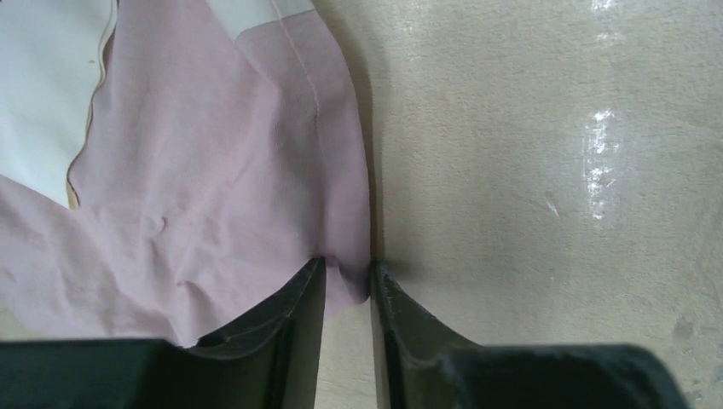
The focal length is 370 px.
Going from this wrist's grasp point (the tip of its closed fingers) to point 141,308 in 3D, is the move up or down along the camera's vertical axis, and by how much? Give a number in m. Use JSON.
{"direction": "down", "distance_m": 0.028}

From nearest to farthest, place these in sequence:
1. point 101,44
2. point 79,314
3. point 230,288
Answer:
1. point 101,44
2. point 230,288
3. point 79,314

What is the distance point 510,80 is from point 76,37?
161 millimetres

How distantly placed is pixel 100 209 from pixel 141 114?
2.15 inches

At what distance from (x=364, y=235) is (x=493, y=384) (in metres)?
0.112

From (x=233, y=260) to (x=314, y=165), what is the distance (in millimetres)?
59

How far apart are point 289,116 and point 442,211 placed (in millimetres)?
65

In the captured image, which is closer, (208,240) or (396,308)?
(396,308)

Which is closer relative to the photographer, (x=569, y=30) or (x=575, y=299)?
(x=569, y=30)

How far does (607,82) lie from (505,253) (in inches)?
2.57

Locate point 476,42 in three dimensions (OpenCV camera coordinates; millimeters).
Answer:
(34, -51, 114)

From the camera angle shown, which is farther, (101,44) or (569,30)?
(101,44)

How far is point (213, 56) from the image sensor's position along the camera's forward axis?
12.9 cm

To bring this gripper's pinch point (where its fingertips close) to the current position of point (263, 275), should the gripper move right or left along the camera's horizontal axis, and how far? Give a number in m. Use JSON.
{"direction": "left", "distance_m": 0.036}

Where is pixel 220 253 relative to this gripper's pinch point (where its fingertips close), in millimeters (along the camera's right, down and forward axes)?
(-56, -4, 10)

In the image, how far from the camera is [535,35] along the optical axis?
0.360 ft

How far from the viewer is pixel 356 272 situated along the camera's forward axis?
0.484ft

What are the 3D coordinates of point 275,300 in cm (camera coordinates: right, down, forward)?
(-2.4, 2.6, 9.9)

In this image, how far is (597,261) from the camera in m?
0.131

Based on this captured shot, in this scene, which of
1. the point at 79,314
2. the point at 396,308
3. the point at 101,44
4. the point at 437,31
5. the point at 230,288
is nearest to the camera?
the point at 396,308

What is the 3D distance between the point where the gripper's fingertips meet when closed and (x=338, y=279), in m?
0.008

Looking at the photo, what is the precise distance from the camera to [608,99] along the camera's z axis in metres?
0.112

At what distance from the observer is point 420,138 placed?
129 millimetres

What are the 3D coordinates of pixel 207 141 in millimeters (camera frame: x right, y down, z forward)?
(-62, -25, 142)

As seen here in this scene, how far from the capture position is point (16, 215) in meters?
0.184

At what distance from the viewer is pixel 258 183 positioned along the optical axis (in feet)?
0.446

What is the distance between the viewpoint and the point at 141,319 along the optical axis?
18.8cm
